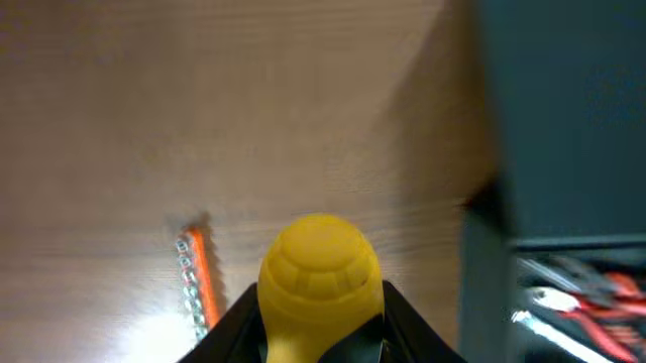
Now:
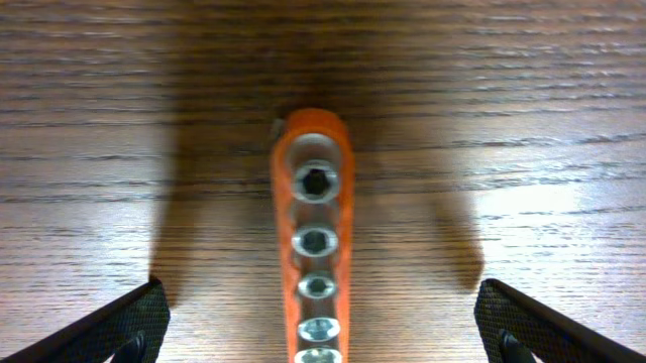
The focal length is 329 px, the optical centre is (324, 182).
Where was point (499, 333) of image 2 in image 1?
on the gripper
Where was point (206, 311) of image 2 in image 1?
[168, 301]
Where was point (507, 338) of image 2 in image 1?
on the gripper
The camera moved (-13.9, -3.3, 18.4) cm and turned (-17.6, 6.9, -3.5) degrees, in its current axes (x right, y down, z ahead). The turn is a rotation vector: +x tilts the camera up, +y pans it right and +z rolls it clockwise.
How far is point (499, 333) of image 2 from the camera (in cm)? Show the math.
Match in image 1: it moves with the camera, so can't triangulate
Depth ~ 8.4 cm
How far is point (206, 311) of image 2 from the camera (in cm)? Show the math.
Match in image 1: (168, 301)
Lens distortion: small
With the camera's turn undone = (168, 301) rotated by (17.6, -6.9, 3.5) degrees = (123, 188)
Disparity in y = 188 - 311 = -123 px
Pixels from centre = 188 - 182 = 6 px
Depth = (focal length * move down - pixels from centre * move ahead) / disparity = (329 * (-3.3) - 6 * 18.4) / (-123) = (-1085.7 - 110.4) / (-123) = -1196.1 / (-123) = 9.7 cm
